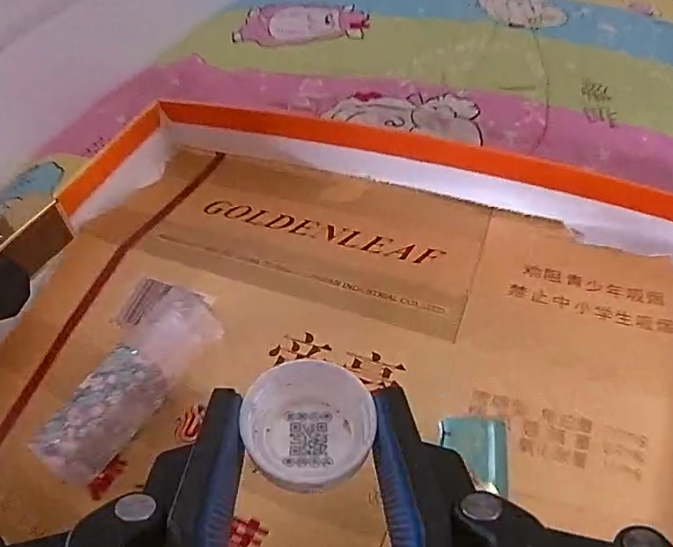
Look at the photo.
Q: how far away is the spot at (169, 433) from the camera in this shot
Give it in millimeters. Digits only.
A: 175
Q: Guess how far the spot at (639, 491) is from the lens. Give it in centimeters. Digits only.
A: 14.7
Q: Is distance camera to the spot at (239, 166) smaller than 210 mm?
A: No
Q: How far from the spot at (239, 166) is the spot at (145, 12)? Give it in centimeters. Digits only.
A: 22.4
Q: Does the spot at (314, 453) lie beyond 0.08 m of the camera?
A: Yes
